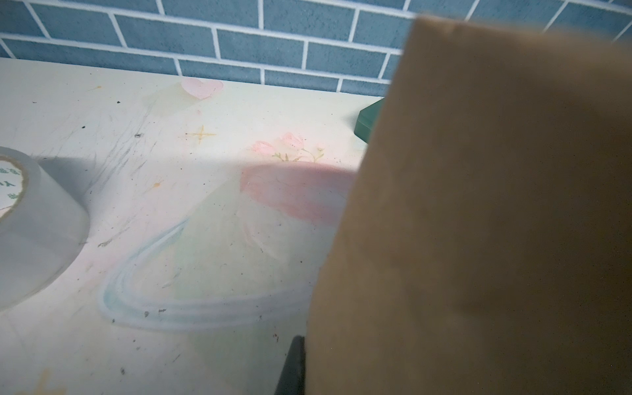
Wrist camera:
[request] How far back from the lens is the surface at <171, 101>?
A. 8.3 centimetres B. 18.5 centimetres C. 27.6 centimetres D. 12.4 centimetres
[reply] C. 27.6 centimetres
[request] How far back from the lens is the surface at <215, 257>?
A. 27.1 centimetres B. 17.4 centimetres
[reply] B. 17.4 centimetres
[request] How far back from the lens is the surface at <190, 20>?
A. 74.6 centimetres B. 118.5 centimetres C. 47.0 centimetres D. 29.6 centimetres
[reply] D. 29.6 centimetres
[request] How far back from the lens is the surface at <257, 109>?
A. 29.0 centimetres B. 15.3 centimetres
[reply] A. 29.0 centimetres
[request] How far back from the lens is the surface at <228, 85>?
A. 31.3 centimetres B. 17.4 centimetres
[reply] A. 31.3 centimetres
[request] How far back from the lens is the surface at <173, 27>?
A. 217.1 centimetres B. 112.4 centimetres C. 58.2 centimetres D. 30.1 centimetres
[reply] D. 30.1 centimetres
